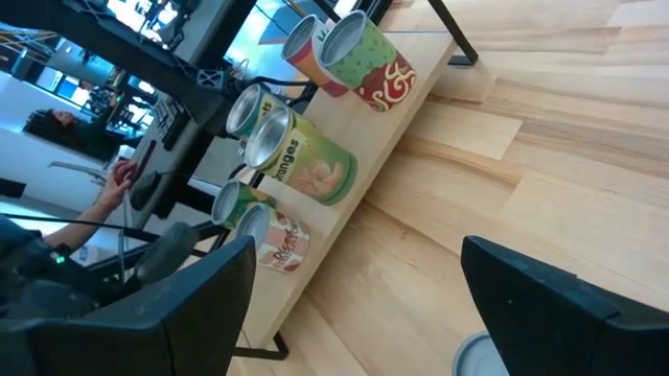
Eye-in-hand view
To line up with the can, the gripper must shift left.
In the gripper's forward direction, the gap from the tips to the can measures 8.7 inches.
